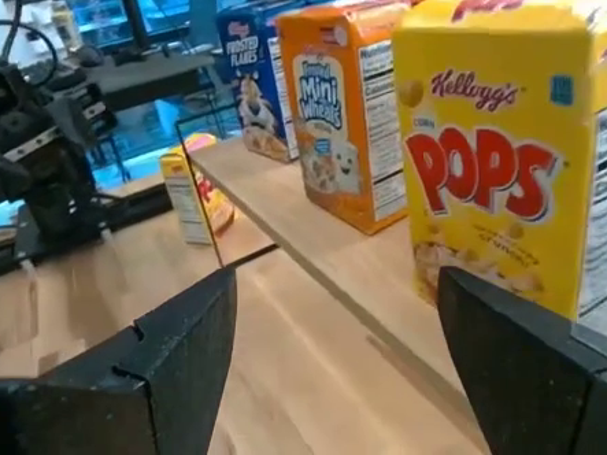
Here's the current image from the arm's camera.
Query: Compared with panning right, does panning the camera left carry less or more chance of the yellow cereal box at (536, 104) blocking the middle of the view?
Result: less
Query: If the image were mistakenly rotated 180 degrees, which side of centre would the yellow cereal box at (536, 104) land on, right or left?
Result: left
